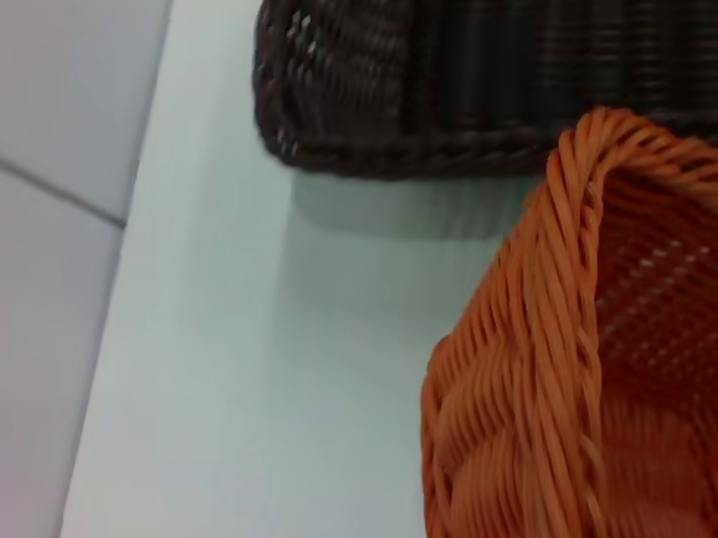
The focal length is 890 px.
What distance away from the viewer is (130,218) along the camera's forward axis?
576 millimetres

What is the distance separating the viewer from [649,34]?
39.4 cm

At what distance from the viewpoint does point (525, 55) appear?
0.42 m

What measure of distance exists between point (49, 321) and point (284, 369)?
151 millimetres

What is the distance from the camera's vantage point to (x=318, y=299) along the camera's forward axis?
46.8 cm

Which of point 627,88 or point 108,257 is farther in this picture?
point 108,257

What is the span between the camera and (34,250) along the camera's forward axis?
1.666 feet

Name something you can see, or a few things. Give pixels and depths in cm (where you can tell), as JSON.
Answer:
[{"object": "orange basket", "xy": [580, 409]}, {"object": "brown basket", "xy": [493, 58], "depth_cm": 43.2}]

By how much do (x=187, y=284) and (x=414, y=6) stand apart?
20.4 centimetres

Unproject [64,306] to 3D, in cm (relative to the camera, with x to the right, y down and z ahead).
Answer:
(-17.5, 2.2, 52.8)

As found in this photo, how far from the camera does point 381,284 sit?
45.0 centimetres

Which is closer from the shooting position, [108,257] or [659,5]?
[659,5]

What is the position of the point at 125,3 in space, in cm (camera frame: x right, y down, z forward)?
(-15.0, -17.1, 58.0)

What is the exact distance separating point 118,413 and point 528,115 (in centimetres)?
29.2

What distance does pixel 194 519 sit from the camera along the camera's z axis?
473 mm

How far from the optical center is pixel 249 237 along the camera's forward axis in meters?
0.50

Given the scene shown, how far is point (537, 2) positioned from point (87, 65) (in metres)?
0.28
